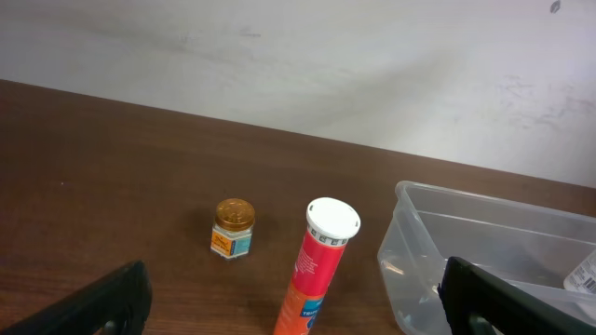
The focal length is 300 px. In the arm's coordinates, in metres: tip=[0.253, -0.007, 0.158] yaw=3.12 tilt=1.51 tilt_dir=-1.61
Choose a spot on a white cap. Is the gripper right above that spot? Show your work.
White cap: pixel (331, 217)
Where the gripper would land: below the image
Offset right in the image ≈ 0.029 m
Offset up in the image ≈ 0.078 m
Image right, in the arm's axes = (cos(yaw), sin(yaw)) = (cos(3.12), sin(3.12)) = (-1.000, 0.022)
Image up, in the arm's axes = (-sin(yaw), cos(yaw)) = (-0.022, -1.000)
Move = offset right * image right + offset up * image up = 0.029 * (-1.000, 0.022) + 0.078 * (-0.022, -1.000) = (-0.031, -0.077) m
New position = tip + move = (0.253, -0.007) + (-0.031, -0.077) = (0.222, -0.084) m
Distance to move = sqrt((-0.031)^2 + (-0.077)^2) = 0.083 m
Lined up (within 0.02 m)? 0.083 >= 0.02, so no
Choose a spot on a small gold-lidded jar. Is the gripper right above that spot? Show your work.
Small gold-lidded jar: pixel (235, 210)
Where the gripper would land: below the image
Offset right in the image ≈ -0.036 m
Offset up in the image ≈ 0.174 m
Image right, in the arm's axes = (cos(yaw), sin(yaw)) = (cos(3.12), sin(3.12)) = (-1.000, 0.022)
Image up, in the arm's axes = (-sin(yaw), cos(yaw)) = (-0.022, -1.000)
Move = offset right * image right + offset up * image up = -0.036 * (-1.000, 0.022) + 0.174 * (-0.022, -1.000) = (0.032, -0.175) m
New position = tip + move = (0.253, -0.007) + (0.032, -0.175) = (0.285, -0.182) m
Distance to move = sqrt(0.032^2 + (-0.175)^2) = 0.178 m
Lined up (within 0.02 m)? 0.178 >= 0.02, so no
